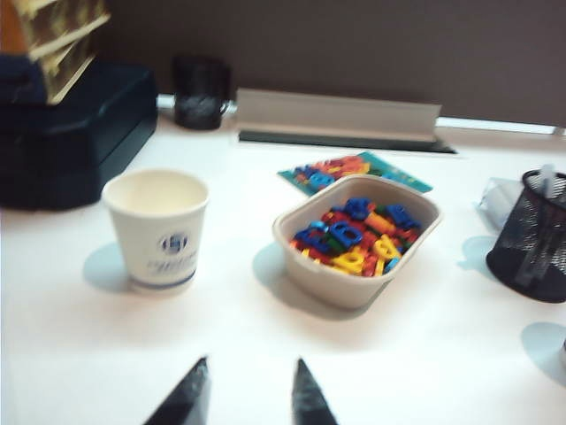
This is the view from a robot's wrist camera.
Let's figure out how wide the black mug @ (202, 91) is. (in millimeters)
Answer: roughly 93 mm
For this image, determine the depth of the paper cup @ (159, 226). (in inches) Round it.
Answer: roughly 11 in
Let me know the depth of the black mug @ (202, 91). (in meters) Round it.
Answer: roughly 0.60 m
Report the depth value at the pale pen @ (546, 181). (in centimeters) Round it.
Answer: roughly 35 cm
